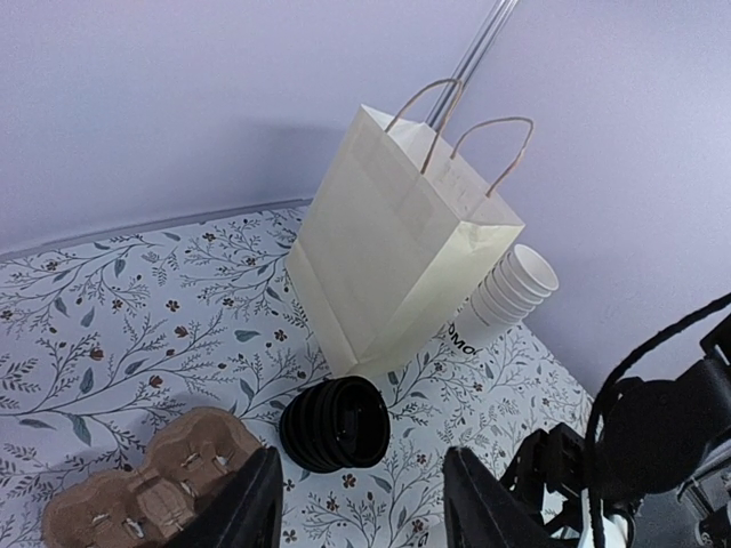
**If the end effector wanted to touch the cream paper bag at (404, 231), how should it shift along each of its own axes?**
right by 3.9 centimeters, down by 3.8 centimeters, forward by 28.2 centimeters

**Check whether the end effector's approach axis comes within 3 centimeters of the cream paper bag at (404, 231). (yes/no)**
no

